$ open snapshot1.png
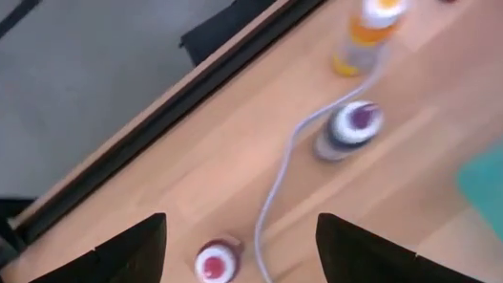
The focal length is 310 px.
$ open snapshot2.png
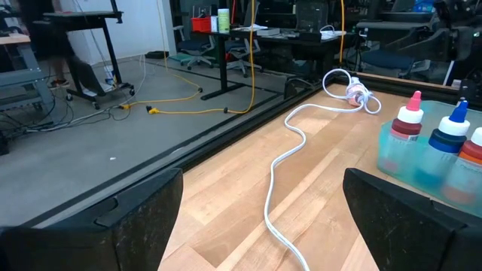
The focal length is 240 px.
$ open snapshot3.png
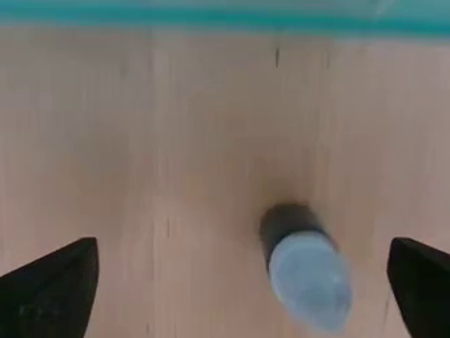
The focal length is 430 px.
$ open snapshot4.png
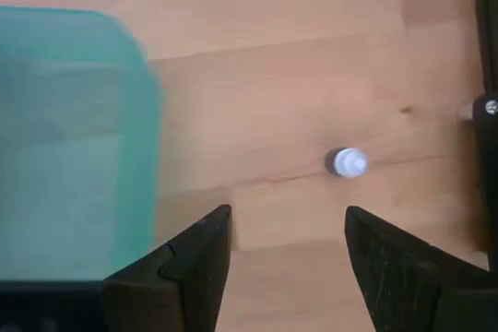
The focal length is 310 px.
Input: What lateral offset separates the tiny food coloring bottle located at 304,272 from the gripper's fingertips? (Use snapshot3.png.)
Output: Right by 11 millimeters.
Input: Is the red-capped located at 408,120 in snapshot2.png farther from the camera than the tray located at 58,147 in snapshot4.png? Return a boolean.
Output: True
